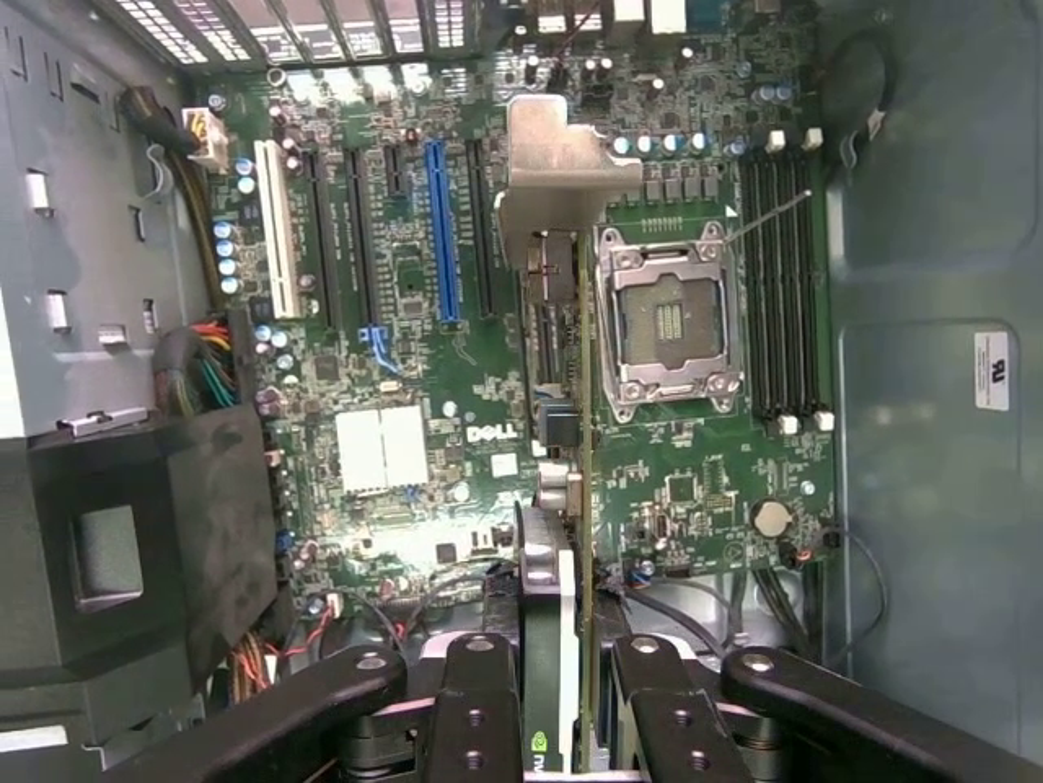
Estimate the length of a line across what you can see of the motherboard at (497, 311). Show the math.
Real size ≈ 30.4 cm
Endpoints: (254, 337), (826, 276)
Size in pixels = √((826 − 254)² + (337 − 276)²) = 575 px
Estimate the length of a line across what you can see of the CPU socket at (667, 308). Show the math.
Real size ≈ 8.3 cm
Endpoints: (663, 243), (673, 400)
Size in pixels = √((673 − 663)² + (400 − 243)²) = 157 px
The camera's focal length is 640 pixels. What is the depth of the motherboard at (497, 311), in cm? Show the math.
Distance from the camera = focal length × real size ÷ size in pixels = 640 × 30.4 ÷ 575 = 33.8 cm
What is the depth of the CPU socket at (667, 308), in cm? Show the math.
Distance from the camera = focal length × real size ÷ size in pixels = 640 × 8.3 ÷ 157 = 33.8 cm
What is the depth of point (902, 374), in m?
0.300
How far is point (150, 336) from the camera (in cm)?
26.7
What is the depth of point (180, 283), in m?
0.298
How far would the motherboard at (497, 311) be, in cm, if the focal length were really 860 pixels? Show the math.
Distance from the camera = focal length × real size ÷ size in pixels = 860 × 30.4 ÷ 575 = 45.5 cm
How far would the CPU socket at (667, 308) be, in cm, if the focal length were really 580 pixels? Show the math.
Distance from the camera = focal length × real size ÷ size in pixels = 580 × 8.3 ÷ 157 = 30.7 cm
